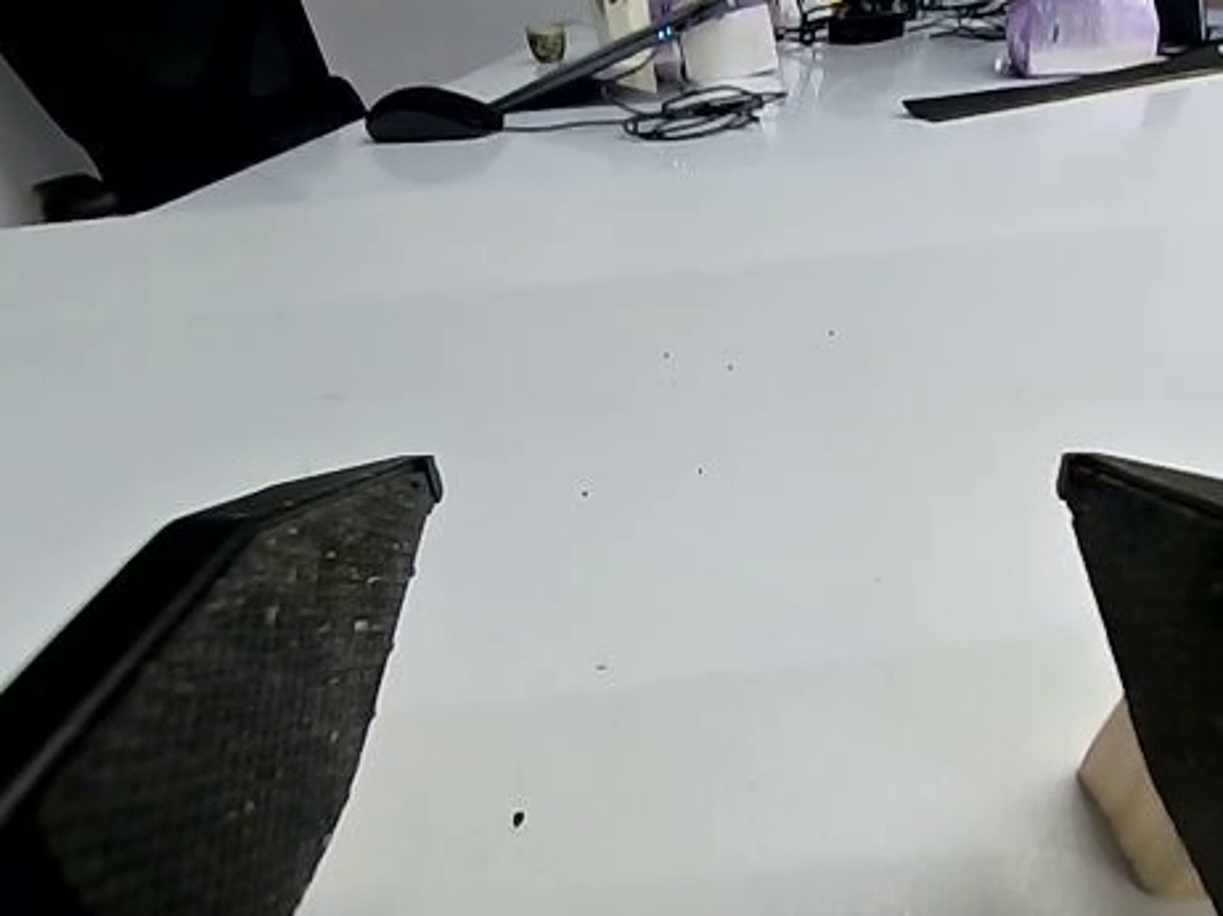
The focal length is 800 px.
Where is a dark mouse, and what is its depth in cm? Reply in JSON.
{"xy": [414, 112], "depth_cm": 59.3}
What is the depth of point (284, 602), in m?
0.071
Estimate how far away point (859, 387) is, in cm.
22.2
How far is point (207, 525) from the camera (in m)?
0.069
